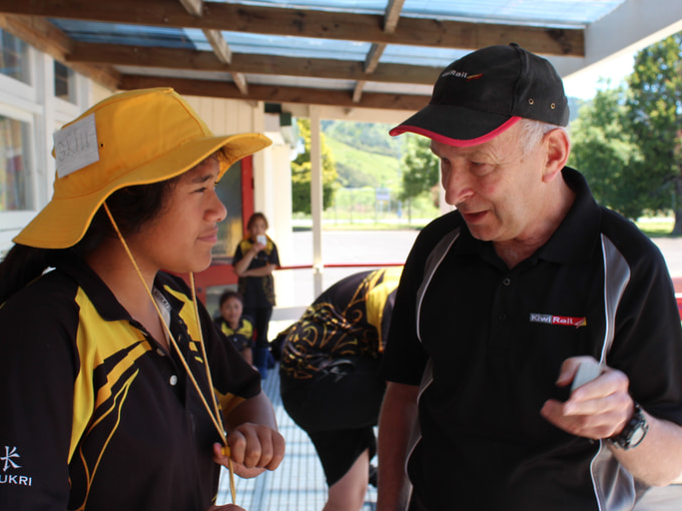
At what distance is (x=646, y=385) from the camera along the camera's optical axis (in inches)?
49.1

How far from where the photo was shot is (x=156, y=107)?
112cm

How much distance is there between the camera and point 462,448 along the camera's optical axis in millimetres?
1338

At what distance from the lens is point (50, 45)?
15.5ft

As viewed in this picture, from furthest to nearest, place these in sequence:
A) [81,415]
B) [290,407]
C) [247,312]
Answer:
[247,312]
[290,407]
[81,415]

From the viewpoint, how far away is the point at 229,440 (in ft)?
4.02

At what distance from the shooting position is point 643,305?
1232 millimetres

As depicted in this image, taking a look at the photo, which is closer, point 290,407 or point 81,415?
point 81,415

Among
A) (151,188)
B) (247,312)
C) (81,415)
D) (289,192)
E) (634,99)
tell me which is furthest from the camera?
(634,99)

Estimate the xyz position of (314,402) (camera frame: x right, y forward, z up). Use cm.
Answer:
(-10, 248, -55)

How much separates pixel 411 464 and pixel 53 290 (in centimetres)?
90

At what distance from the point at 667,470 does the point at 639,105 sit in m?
45.3

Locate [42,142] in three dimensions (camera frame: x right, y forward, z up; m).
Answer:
(-2.17, 4.74, 0.82)

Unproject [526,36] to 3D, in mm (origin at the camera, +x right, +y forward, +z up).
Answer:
(1258, 4516, 1488)

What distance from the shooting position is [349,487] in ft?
8.37

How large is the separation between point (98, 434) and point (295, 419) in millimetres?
1703

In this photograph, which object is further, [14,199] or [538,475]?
[14,199]

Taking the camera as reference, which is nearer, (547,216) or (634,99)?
(547,216)

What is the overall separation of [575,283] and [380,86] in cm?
581

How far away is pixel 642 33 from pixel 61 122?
13.5 ft

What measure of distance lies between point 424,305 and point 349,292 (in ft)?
3.78

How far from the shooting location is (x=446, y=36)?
14.6ft

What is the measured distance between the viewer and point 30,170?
468cm
